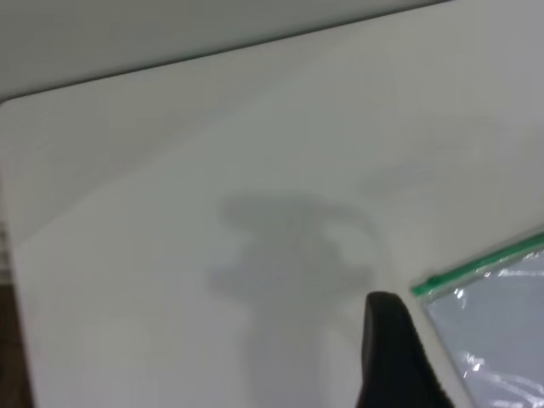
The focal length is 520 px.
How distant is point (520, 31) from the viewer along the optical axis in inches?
21.40

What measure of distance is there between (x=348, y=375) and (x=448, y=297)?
129 millimetres

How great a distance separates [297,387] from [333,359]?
4.8 cm

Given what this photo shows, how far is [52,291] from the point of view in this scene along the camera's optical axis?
56.8 centimetres

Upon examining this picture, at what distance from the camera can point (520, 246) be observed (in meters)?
0.528

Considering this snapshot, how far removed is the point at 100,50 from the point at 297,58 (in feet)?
0.665

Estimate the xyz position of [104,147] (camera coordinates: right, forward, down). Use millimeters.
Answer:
(-189, 572, -69)

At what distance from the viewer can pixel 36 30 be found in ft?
1.582

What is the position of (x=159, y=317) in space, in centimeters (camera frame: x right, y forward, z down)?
(-12.6, 55.6, 11.4)

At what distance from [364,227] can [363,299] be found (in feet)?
0.246

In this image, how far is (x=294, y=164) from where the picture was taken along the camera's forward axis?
0.553 m

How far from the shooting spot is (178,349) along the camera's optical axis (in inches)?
21.77

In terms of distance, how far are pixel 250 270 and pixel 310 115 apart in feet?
0.583

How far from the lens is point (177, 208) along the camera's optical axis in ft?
1.840

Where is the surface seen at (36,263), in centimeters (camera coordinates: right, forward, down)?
(-26.1, 57.1, 5.8)

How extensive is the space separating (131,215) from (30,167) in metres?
0.126

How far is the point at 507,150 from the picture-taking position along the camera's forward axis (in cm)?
53.5

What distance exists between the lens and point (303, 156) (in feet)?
1.812
